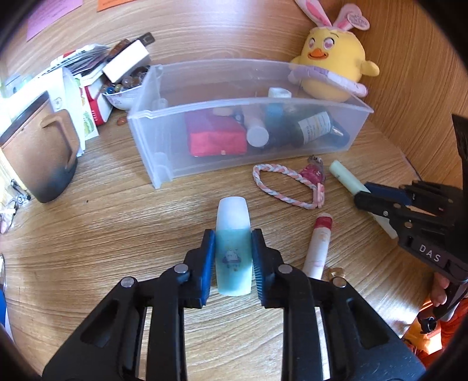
Q: The white cap at x=233, y=212 — how wide is it in reality? No need to be exact.
A: 22 millimeters
Q: farther from camera: the pale tube at x=338, y=170 or the white tube at x=316, y=258?
A: the pale tube
